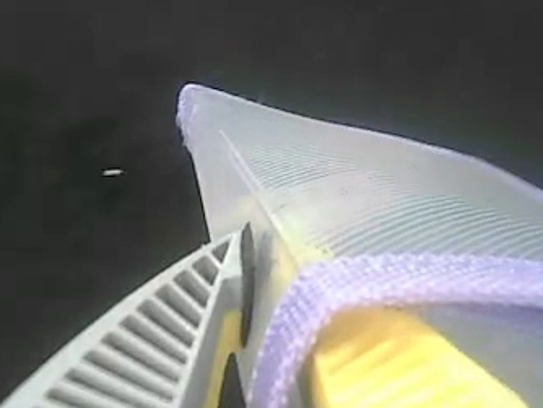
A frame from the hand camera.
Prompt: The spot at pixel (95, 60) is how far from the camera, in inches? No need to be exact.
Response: 13

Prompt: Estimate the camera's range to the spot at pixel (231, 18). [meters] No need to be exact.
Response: 0.34

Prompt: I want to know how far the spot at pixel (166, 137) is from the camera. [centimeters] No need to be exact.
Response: 32

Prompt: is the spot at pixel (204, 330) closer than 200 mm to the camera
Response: yes

